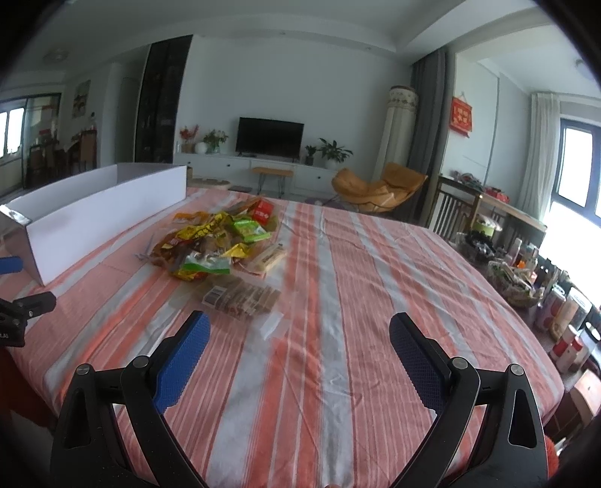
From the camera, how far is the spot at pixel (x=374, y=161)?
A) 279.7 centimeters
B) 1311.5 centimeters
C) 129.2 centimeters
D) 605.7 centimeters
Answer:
A) 279.7 centimeters
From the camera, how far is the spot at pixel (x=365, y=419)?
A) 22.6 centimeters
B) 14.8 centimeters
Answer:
B) 14.8 centimeters
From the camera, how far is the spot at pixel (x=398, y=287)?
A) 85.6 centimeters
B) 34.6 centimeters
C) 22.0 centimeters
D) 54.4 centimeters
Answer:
B) 34.6 centimeters
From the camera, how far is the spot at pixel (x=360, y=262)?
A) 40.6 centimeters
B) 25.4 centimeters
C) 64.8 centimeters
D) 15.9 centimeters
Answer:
A) 40.6 centimeters
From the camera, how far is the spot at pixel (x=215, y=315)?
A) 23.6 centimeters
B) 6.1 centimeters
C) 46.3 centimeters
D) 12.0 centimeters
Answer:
A) 23.6 centimeters
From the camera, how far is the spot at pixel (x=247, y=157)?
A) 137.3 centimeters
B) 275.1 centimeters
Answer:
B) 275.1 centimeters
